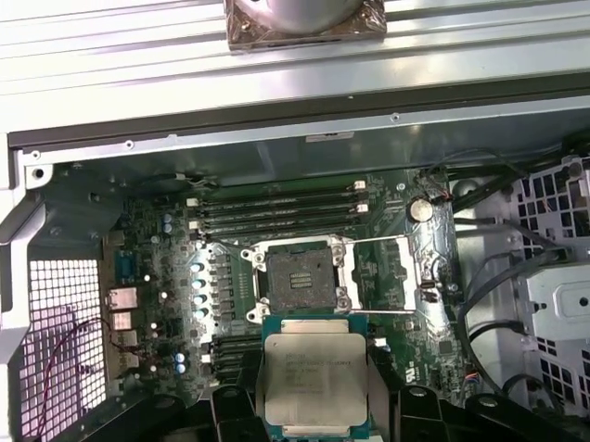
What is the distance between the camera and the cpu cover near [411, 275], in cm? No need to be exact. 28
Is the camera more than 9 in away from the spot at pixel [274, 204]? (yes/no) yes
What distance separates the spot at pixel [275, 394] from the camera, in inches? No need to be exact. 6
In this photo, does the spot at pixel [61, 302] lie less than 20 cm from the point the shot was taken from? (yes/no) no
